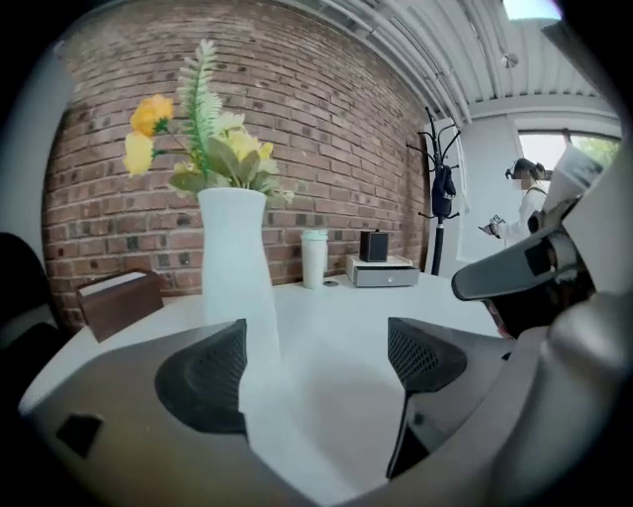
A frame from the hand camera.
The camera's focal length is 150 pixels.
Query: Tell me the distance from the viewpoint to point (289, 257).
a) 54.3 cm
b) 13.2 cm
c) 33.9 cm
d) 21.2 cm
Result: a) 54.3 cm
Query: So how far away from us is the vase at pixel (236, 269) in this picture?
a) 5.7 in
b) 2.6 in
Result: a) 5.7 in
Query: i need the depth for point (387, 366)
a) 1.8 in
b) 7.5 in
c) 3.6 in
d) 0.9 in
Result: b) 7.5 in
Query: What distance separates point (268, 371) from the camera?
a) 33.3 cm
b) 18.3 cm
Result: b) 18.3 cm
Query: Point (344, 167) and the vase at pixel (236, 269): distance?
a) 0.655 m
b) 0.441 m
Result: a) 0.655 m
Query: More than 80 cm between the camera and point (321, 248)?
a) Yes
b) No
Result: b) No
